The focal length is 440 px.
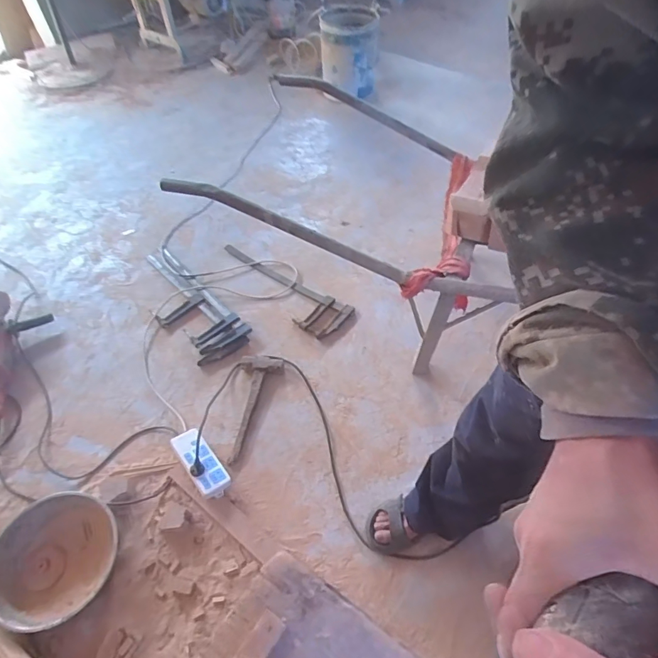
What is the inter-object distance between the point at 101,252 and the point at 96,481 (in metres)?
0.872

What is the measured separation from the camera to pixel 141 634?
934mm

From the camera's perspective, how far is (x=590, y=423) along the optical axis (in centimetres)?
25.5

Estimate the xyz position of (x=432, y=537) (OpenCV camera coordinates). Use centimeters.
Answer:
(24.4, 49.4, 103.9)

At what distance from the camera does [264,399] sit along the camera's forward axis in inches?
50.29

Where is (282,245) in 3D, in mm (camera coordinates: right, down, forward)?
(-179, -319, 1684)

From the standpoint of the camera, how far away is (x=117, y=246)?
5.404ft

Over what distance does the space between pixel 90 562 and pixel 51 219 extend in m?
1.337

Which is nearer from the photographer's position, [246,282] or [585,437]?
[585,437]

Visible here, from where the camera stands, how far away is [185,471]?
113.4 cm

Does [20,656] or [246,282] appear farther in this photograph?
[246,282]

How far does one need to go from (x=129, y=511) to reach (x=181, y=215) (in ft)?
3.775

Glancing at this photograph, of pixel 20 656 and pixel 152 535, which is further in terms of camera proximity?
pixel 152 535

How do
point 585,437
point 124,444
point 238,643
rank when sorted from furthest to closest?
point 124,444 > point 238,643 > point 585,437

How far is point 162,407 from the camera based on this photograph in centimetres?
127.3

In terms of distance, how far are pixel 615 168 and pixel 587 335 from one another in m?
0.105

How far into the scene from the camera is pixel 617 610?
0.219m

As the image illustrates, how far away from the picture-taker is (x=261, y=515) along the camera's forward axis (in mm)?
1086

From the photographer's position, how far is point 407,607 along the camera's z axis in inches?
38.16

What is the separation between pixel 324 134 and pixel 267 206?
1.980ft

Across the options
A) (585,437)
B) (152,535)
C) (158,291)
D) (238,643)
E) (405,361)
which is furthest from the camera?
(158,291)

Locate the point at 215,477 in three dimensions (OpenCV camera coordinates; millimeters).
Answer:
(-285, 374, 1106)

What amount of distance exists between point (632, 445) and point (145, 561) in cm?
110.6
